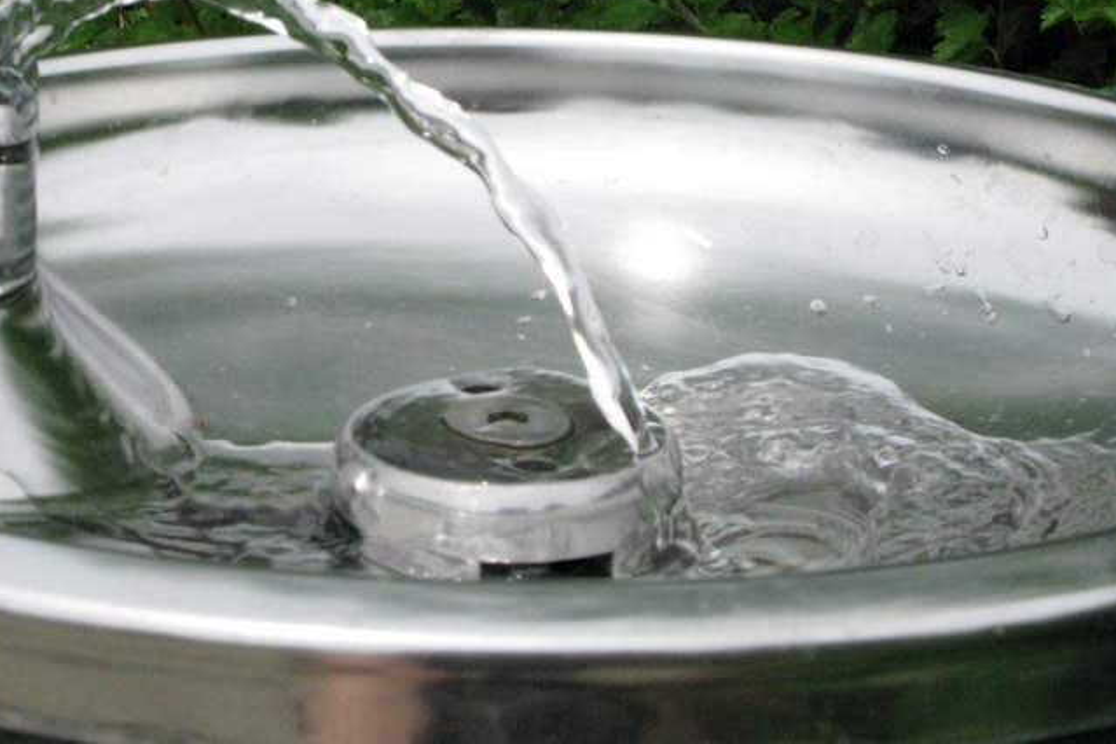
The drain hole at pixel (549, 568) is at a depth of 62.8 cm.
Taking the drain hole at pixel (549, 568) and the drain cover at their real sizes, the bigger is the drain cover.
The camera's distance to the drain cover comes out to 63.1 cm.
